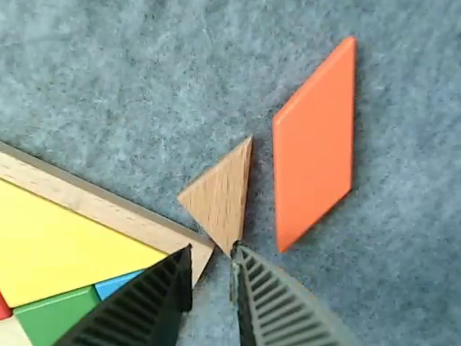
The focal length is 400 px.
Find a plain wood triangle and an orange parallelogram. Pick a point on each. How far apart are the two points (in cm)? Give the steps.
Plain wood triangle: at (223, 197), depth ~ 13.7 cm
Orange parallelogram: at (313, 146), depth ~ 13.0 cm
Difference in the image plane ~ 3.3 cm
Depth difference = 13.7 - 13.0 = 0.7 cm
Straight-line distance = sqrt(difference in the image plane**2 + depth difference**2) = sqrt(3.3**2 + 0.7**2) = 3.4 cm
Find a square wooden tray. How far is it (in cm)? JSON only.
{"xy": [65, 189], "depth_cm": 14.2}
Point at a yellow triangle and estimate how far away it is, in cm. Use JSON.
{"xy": [47, 240], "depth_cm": 14.8}
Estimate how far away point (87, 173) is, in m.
0.15
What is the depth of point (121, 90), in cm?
13.7
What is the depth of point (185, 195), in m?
0.14
